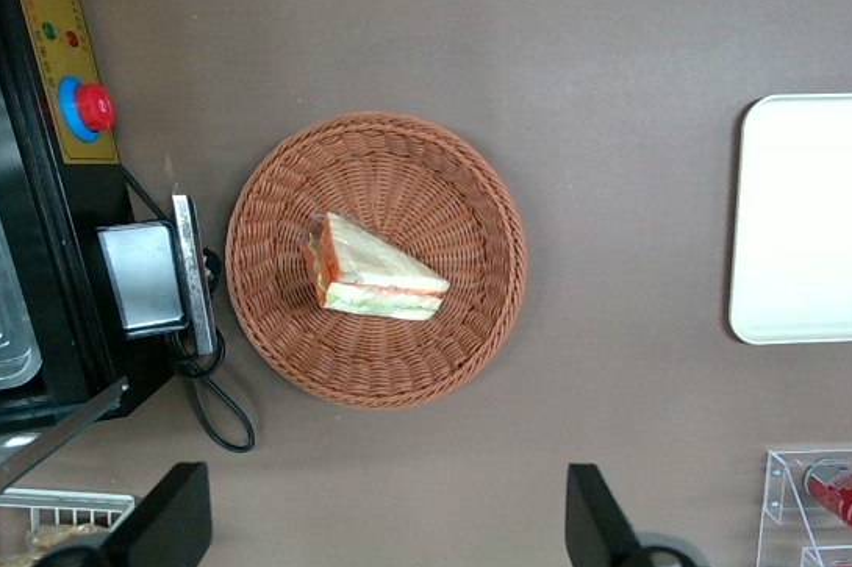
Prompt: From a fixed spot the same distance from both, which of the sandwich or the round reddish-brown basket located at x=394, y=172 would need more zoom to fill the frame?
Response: The sandwich

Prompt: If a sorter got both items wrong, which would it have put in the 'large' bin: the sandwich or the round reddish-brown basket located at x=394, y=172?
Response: The sandwich

